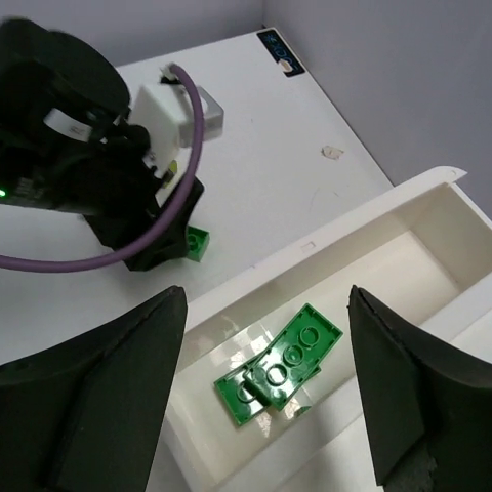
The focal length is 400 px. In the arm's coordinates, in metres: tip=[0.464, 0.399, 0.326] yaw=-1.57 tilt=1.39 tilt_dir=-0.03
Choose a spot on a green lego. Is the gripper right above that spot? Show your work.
Green lego: pixel (285, 366)
Where the gripper would land: (247, 366)
Error right in the image ≈ 0.023 m
Error up in the image ≈ 0.001 m
Image right, in the arm's axes = (cos(yaw), sin(yaw)) = (cos(-1.57), sin(-1.57)) = (0.001, -1.000)
Image up, in the arm's axes = (-sin(yaw), cos(yaw)) = (1.000, 0.001)
Move = error right × image right + error up × image up = 0.023 × (0.001, -1.000) + 0.001 × (1.000, 0.001) = (0.001, -0.023) m
Target = tip + move = (0.464, 0.399) + (0.001, -0.023) = (0.465, 0.376) m
Length of the move = √(0.001² + (-0.023)²) = 0.023 m
Lined up (within 0.02 m)? 0.023 ≥ 0.02, so no
